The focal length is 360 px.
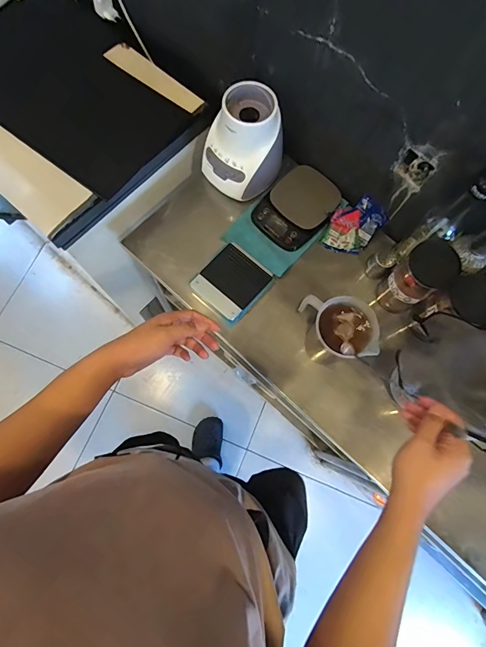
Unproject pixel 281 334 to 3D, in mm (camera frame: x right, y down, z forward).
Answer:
(87, 26, 816)

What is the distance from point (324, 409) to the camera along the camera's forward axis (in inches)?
32.04

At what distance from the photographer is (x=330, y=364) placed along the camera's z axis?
79.7 centimetres

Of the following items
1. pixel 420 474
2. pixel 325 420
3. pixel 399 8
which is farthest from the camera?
pixel 325 420

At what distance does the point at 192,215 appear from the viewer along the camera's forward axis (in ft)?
2.843

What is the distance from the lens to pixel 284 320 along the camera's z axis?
0.816 metres

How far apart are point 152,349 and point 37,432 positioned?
0.160 metres

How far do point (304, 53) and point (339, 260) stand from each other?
0.417 metres

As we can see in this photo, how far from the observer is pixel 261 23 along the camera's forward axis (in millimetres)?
703

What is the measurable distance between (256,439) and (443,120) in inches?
46.61

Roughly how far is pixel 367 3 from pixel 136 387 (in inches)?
52.24

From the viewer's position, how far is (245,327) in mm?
816

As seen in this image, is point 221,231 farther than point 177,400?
No

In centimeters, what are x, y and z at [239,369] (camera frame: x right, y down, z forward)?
(-1.3, 15.8, 124.8)

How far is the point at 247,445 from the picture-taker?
1.422m

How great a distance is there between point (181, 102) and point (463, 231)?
838 mm

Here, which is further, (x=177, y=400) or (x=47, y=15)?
(x=177, y=400)

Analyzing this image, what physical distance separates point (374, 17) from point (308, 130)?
0.287 metres

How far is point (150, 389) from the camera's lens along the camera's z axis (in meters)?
1.472

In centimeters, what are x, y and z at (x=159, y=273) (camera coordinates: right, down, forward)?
(-19.5, -11.6, 84.8)

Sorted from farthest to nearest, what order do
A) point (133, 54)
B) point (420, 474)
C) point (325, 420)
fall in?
point (133, 54), point (325, 420), point (420, 474)

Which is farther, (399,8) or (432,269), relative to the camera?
(432,269)

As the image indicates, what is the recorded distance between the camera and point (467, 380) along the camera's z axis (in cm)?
56.7
